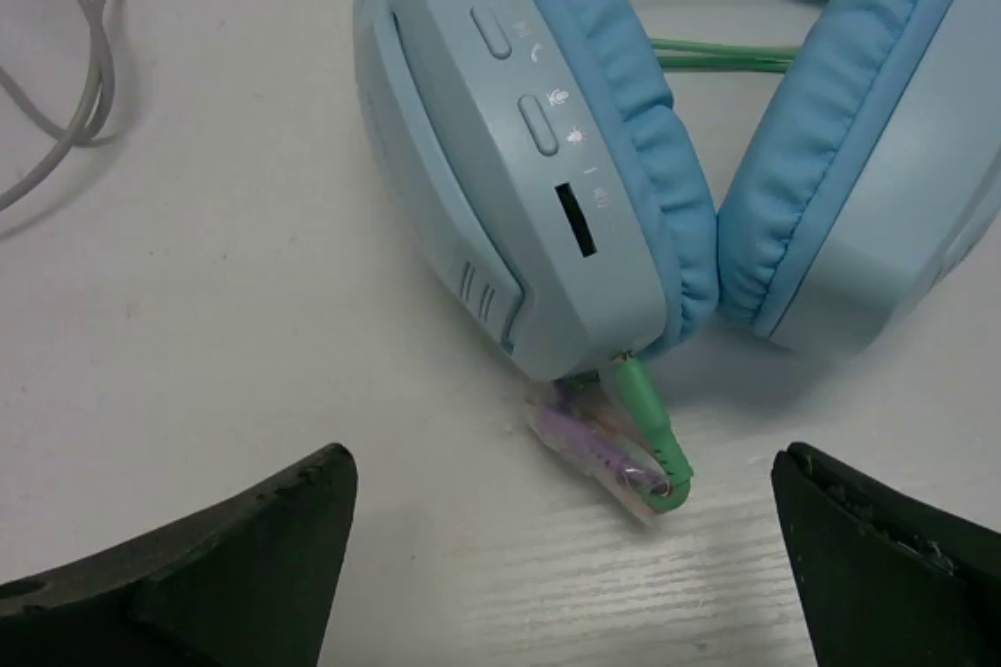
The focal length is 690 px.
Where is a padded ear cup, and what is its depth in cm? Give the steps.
Pixel: (834, 103)
Opposite edges: (782, 81), (880, 134)
Size in the image = √((880 − 782)² + (134 − 81)²) = 111 px
Physical size ≈ 2.3 cm
Depth = focal length × physical size / size in the image = 690 × 2.3 / 111 = 14.3 cm
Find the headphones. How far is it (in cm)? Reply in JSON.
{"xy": [526, 133], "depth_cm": 13.8}
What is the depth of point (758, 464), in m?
0.195
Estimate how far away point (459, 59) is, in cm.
14.0
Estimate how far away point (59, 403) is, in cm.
21.8
